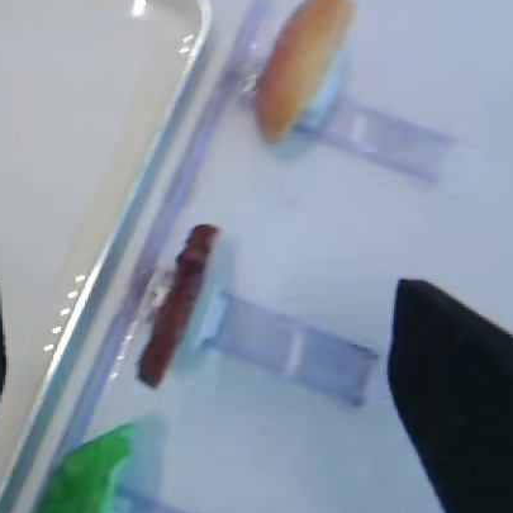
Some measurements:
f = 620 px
How far must the arm move sideways so the gripper is aligned with the upright meat patty at (180, 300)?
-> left 0.7 centimetres
By how much should the gripper move forward to bring its tips level with the upright meat patty at (180, 300)?
(A) 8.6 centimetres
(B) 15.6 centimetres
-> B
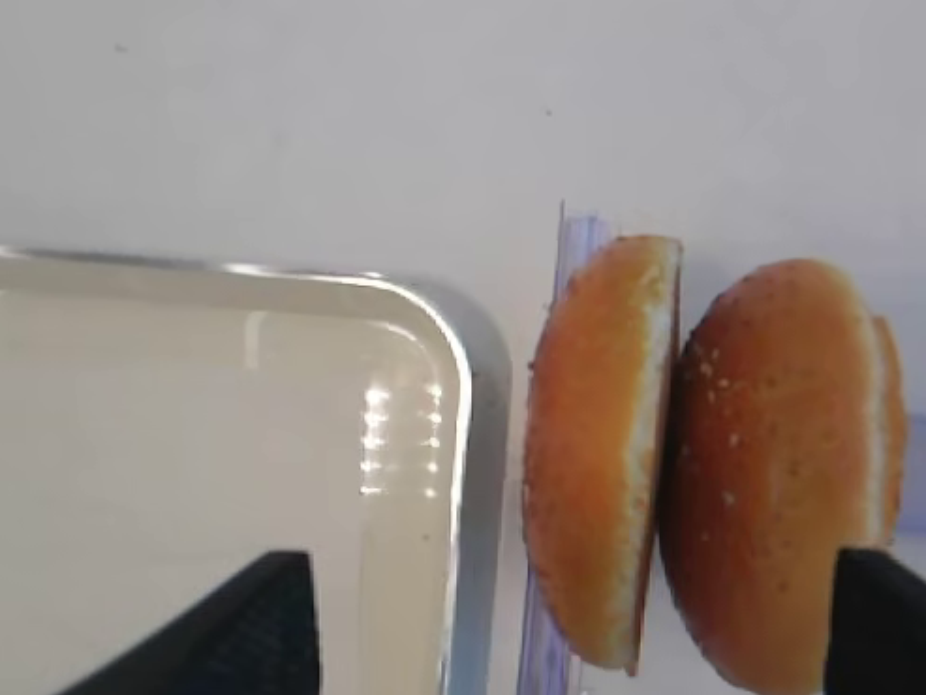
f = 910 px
How far must the arm move sideways so the gripper is aligned with the bun halves at (727, 468)?
(A) left 3.0 centimetres
(B) right 3.0 centimetres
-> B
By how much should the gripper move forward to bring its tips level with the bun halves at (727, 468)?
(A) 9.1 centimetres
(B) 3.0 centimetres
(C) 5.2 centimetres
(D) 1.7 centimetres
-> C
